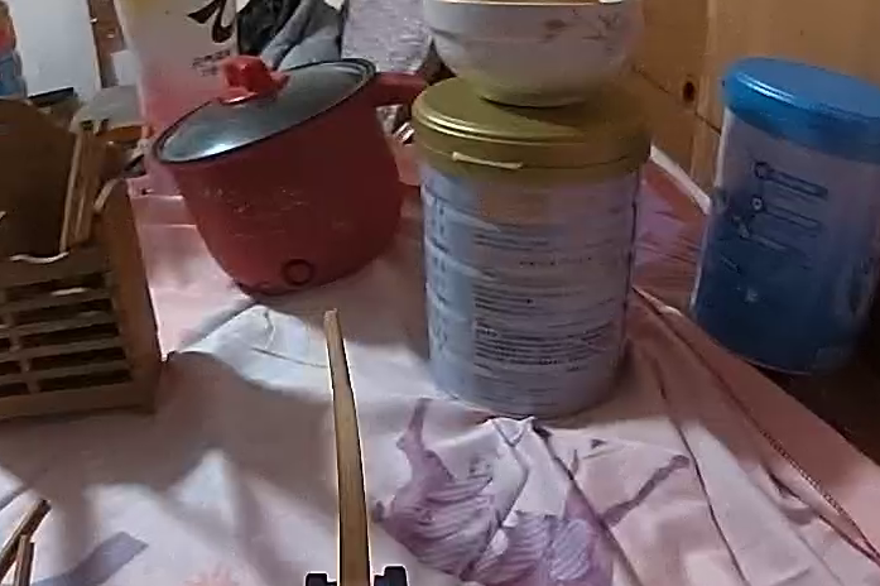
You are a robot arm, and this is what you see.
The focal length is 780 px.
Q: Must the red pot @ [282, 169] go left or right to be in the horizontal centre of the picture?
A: right
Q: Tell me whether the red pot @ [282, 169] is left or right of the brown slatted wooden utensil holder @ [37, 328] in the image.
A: right
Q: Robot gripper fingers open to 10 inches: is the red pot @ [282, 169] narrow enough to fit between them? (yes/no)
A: Yes.
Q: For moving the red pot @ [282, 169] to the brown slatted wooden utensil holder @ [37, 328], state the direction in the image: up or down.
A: down
